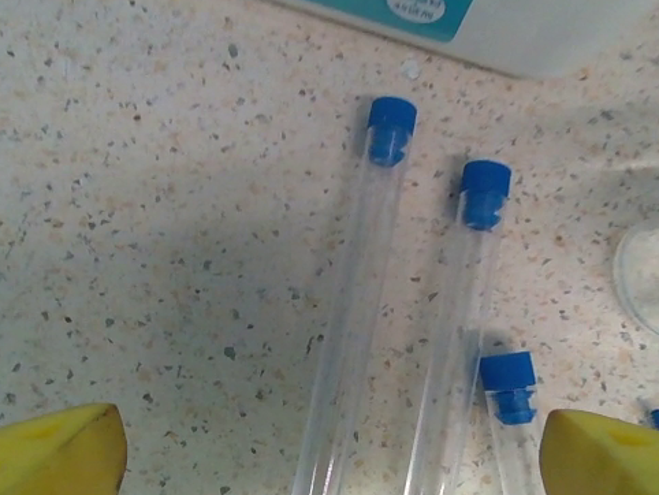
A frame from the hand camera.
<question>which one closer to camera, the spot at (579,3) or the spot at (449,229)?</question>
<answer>The spot at (579,3)</answer>
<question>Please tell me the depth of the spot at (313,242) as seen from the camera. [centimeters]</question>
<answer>Roughly 17.5cm</answer>
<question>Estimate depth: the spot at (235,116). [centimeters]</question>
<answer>Roughly 18.3cm</answer>
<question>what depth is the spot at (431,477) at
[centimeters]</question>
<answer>Roughly 16.1cm</answer>
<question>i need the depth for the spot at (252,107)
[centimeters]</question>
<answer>Roughly 18.4cm</answer>
